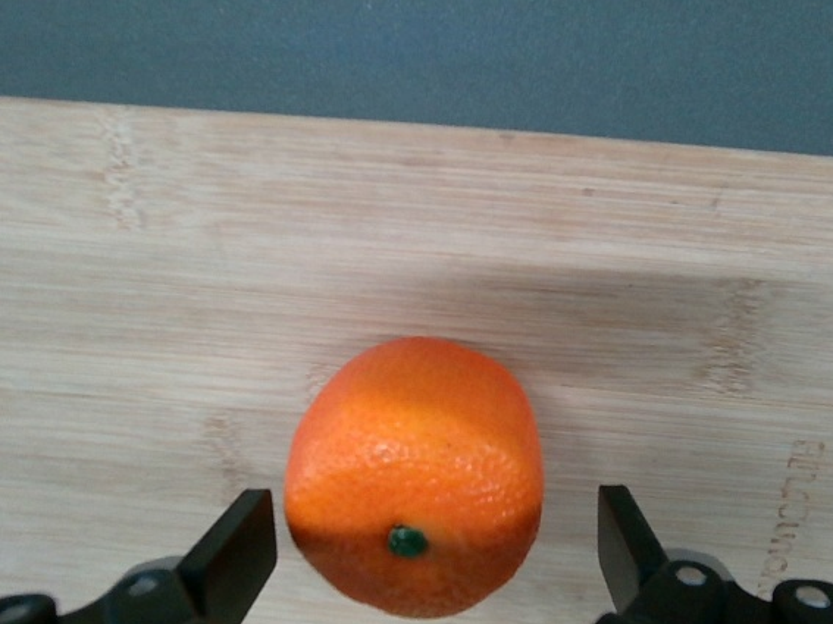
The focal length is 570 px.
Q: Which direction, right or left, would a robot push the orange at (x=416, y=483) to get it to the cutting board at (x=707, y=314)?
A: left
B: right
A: B
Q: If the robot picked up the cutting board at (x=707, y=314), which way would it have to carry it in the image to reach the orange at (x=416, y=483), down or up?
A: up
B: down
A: B
